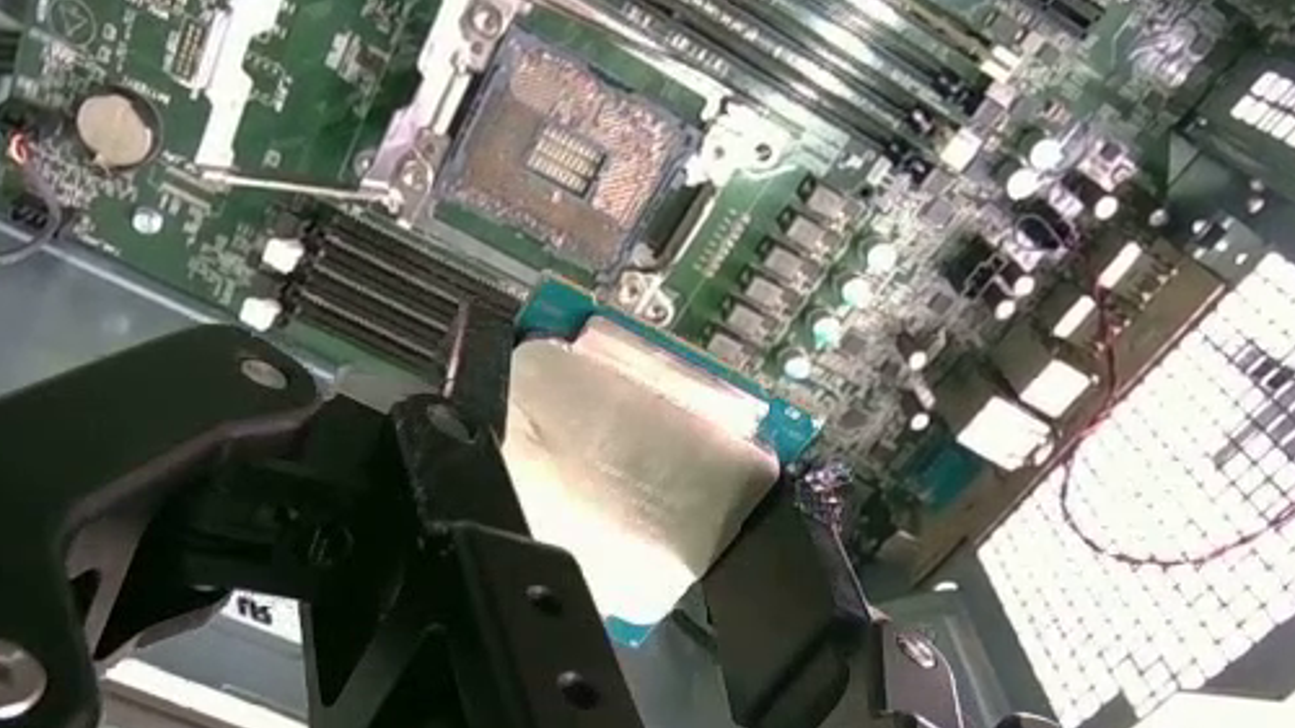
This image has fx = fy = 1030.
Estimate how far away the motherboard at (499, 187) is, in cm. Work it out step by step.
True span: about 32.8 cm
Edge pixels: (6, 187), (1161, 187)
Apparent span = 1161 - 6 = 1155 px
Distance from the camera = focal length * true span / apparent span = 1030 * 32.8 / 1155 = 29.3 cm
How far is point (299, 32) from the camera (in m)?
0.27
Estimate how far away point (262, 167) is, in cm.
28.9
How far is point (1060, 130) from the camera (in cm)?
27.8
